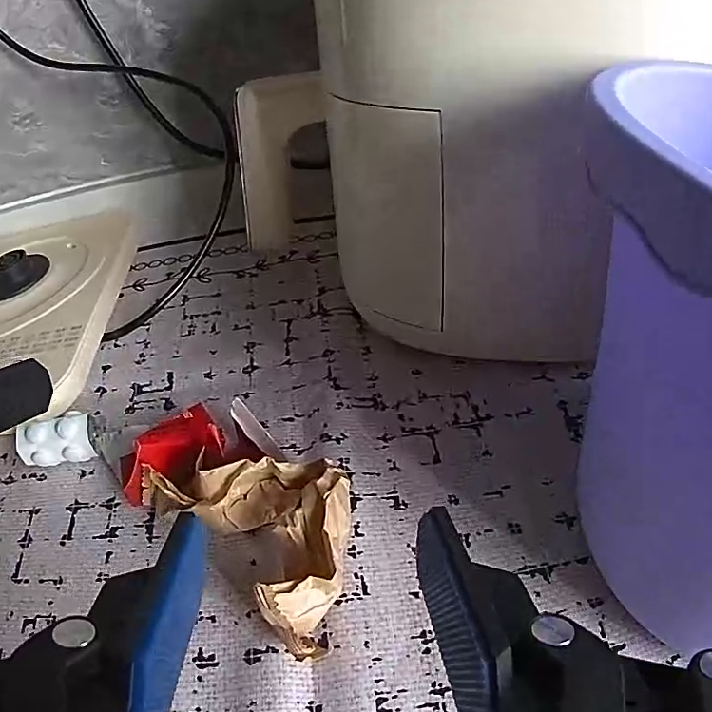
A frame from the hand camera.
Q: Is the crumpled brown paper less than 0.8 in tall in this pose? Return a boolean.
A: false
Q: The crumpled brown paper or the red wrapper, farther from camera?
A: the red wrapper
